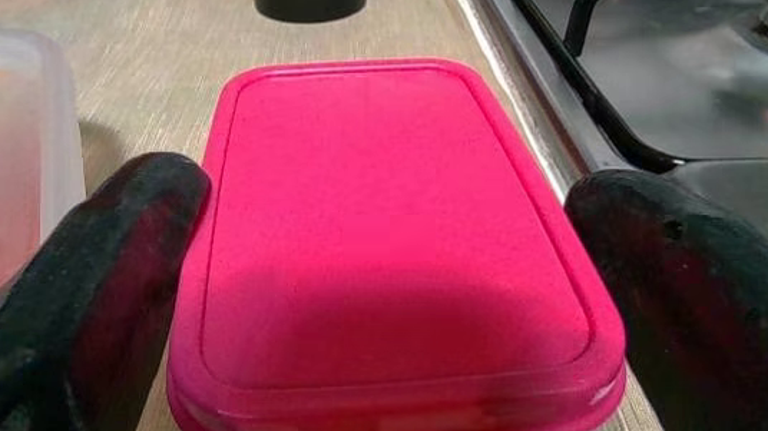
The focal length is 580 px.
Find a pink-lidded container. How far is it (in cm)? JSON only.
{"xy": [386, 232], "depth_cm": 9.3}
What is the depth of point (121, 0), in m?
0.36
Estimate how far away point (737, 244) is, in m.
0.07
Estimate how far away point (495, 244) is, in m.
0.09
